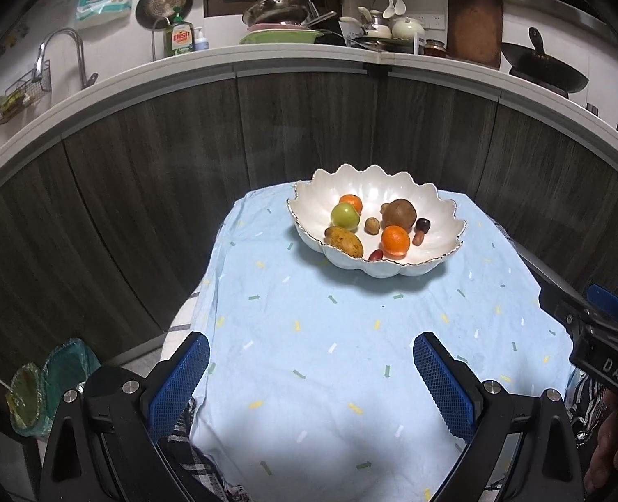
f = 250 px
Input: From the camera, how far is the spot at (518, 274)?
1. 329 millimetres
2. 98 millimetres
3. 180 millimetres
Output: 1
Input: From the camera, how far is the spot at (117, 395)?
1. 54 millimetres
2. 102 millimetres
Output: 1
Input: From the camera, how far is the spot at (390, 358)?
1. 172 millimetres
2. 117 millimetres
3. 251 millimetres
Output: 3
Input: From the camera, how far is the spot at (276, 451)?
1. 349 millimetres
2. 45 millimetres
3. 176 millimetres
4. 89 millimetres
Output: 3
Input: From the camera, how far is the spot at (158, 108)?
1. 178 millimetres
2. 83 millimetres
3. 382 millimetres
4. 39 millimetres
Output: 3
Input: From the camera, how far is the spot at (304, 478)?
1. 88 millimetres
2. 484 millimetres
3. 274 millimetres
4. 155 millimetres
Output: 4
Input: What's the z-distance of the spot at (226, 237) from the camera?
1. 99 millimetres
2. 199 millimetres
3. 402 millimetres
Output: 3
